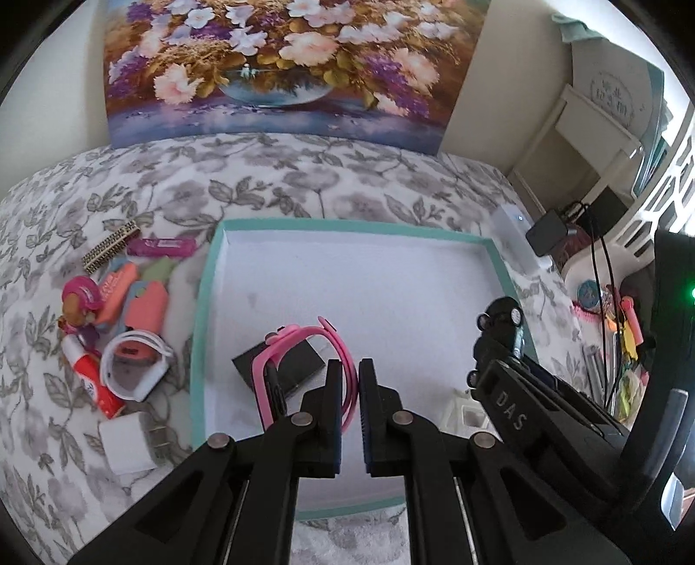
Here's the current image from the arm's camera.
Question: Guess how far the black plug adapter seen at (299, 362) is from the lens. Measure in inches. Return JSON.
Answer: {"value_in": 6.8}

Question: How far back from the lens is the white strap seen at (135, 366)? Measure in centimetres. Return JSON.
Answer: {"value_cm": 16.5}

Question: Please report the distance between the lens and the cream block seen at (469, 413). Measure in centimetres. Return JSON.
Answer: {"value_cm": 20.5}

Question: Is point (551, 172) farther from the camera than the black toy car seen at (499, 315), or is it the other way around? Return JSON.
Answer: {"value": "point (551, 172)"}

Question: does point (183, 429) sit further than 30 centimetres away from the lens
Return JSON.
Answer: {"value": false}

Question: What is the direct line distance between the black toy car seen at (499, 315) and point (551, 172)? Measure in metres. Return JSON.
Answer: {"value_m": 0.608}

